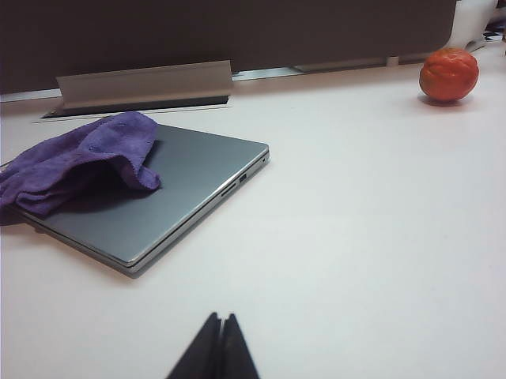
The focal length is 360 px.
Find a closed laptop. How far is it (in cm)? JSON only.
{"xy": [182, 198], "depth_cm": 36.6}
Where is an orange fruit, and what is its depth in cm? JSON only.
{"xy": [447, 74], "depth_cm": 49.8}
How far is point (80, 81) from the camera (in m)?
0.747
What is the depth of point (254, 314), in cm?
26.2
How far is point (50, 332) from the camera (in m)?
0.269
